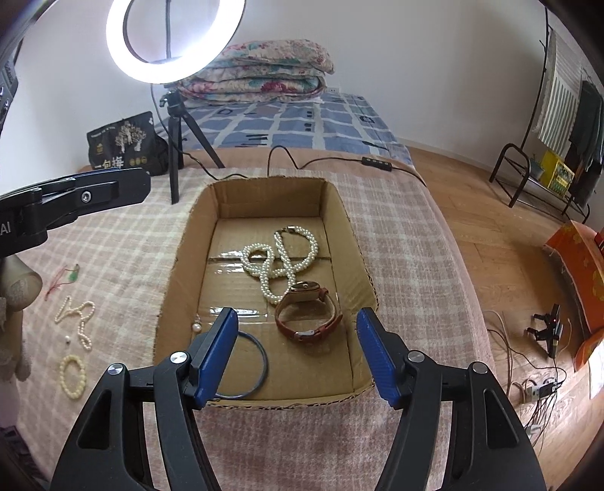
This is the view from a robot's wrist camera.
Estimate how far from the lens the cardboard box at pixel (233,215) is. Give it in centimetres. approximately 32.5cm
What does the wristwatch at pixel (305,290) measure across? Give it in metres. approximately 0.060m
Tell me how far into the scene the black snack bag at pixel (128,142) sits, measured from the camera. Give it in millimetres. approximately 372mm
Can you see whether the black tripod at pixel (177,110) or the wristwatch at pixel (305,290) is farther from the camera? the black tripod
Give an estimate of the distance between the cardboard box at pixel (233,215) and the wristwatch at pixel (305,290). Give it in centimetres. approximately 16.7cm
